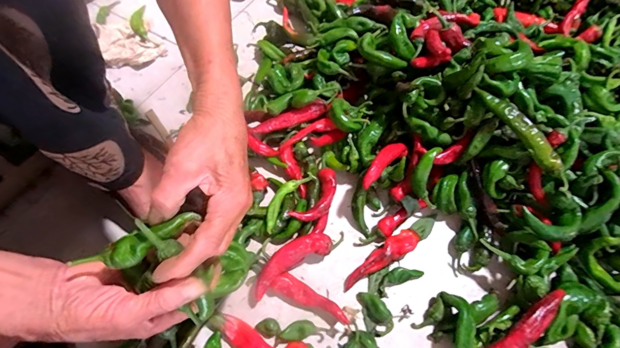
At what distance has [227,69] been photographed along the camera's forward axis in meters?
0.283

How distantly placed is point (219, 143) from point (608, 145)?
0.482 meters

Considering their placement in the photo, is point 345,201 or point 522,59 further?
point 345,201

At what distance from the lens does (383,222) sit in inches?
17.20

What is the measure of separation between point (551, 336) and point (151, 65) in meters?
0.692

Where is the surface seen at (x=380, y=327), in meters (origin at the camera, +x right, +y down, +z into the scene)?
(0.085, 0.185, 0.397)

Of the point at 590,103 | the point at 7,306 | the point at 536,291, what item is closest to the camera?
the point at 7,306

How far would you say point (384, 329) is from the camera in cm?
39.5

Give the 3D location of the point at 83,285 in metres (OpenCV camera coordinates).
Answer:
(-0.179, 0.088, 0.263)

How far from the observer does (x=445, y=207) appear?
0.449 meters

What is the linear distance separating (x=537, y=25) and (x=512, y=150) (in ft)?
1.023

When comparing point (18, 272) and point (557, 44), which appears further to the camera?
point (557, 44)

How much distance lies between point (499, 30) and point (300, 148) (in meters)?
0.335

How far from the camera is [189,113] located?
1.769ft

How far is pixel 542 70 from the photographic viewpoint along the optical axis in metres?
0.433

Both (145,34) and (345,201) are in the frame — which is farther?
(145,34)

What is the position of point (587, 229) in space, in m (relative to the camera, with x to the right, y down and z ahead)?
(0.330, 0.066, 0.392)

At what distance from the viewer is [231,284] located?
0.334 meters

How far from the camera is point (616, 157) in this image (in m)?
0.418

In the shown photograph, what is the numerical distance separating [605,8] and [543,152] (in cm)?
40.3

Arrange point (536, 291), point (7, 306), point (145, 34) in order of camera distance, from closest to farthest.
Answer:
point (7, 306)
point (536, 291)
point (145, 34)

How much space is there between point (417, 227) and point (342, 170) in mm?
132

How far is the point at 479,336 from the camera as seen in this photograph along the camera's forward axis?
376 millimetres
